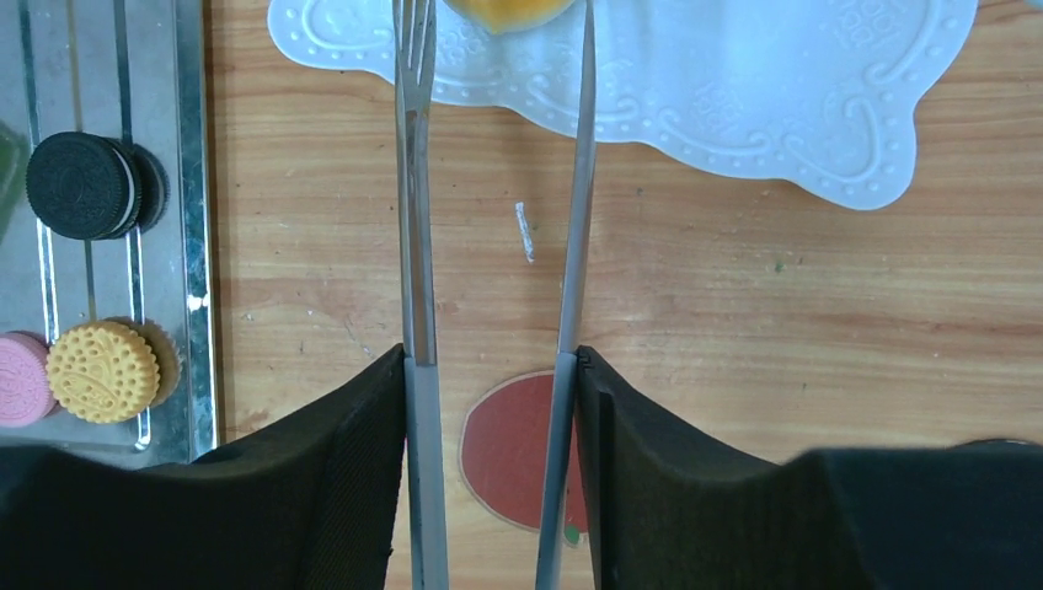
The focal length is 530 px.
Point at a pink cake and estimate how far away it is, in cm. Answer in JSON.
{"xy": [27, 400], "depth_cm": 24.7}
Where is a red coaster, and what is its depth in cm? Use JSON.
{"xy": [508, 417], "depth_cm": 24.0}
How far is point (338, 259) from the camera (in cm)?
23.6
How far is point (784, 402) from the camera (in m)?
0.23
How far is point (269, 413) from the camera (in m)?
0.25
